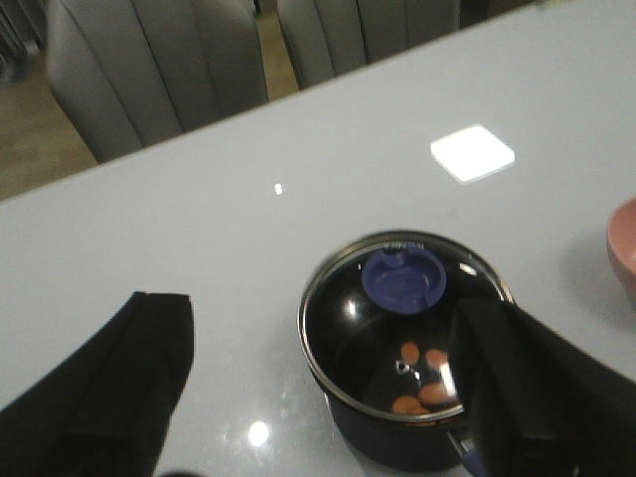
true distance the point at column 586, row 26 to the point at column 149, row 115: 93.0 cm
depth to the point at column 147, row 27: 111.1 cm
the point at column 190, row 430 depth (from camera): 44.4 cm
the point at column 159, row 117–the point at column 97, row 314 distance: 73.3 cm
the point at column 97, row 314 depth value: 56.2 cm
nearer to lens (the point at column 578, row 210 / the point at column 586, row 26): the point at column 578, row 210
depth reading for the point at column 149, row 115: 117.3 cm
